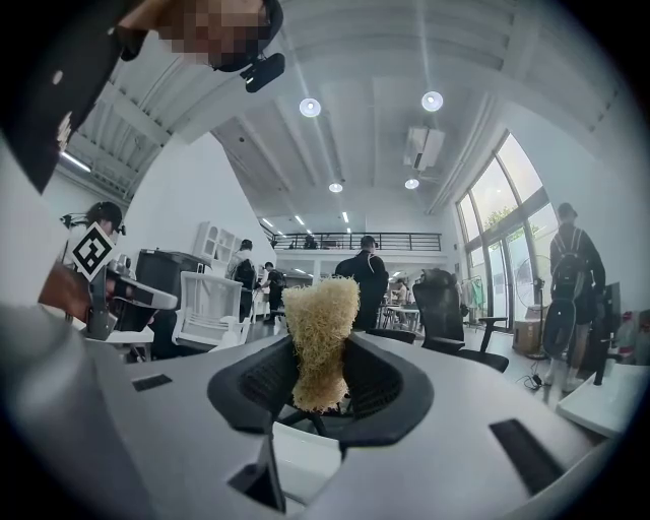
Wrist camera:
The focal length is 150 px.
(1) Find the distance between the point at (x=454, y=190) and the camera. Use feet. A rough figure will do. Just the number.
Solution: 13
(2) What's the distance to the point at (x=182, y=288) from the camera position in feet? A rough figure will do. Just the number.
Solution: 3
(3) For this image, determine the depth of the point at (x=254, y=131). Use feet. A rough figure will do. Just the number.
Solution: 12
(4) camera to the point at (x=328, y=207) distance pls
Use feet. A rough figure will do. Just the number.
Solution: 19
